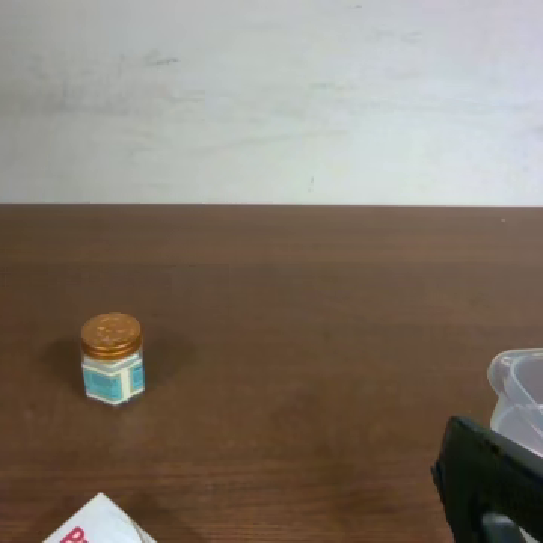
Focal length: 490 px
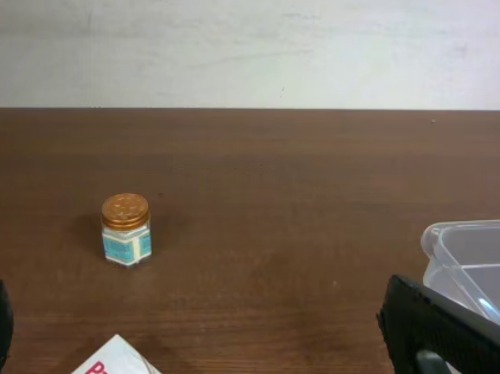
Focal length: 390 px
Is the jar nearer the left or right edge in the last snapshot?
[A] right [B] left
B
